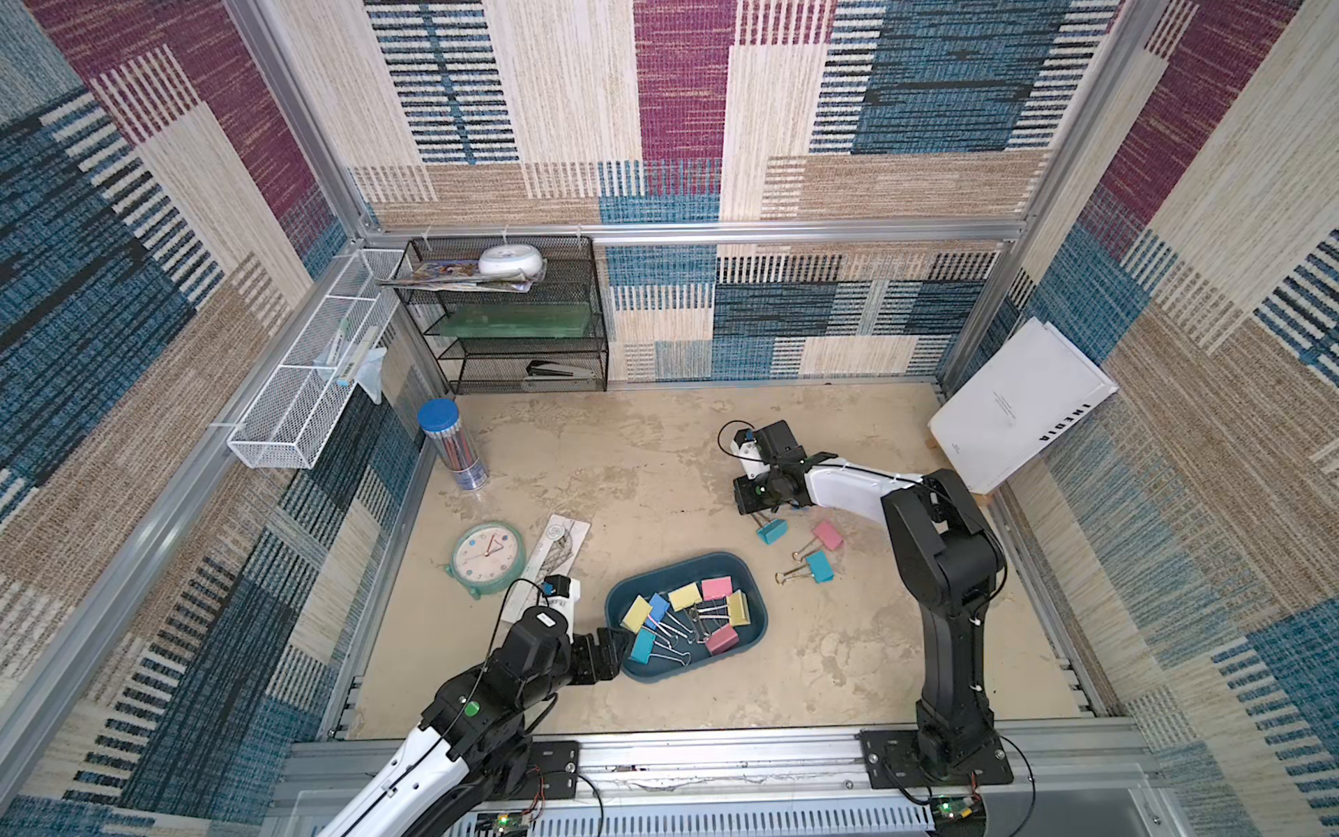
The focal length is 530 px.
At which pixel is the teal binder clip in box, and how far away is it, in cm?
(644, 639), 84.6 cm
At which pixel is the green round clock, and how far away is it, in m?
(489, 556), 0.936 m
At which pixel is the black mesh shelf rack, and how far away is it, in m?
(499, 312), 1.097 m
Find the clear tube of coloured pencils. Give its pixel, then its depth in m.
(439, 417), 0.929 m
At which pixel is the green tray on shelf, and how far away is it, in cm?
(531, 318), 98.7 cm
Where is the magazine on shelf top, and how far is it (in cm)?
(515, 272), 80.7 cm
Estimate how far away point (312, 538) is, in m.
0.824
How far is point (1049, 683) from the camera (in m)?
0.829
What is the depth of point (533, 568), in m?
0.938
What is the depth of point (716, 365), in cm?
123.7
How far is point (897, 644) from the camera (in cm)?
86.1
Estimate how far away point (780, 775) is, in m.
0.746
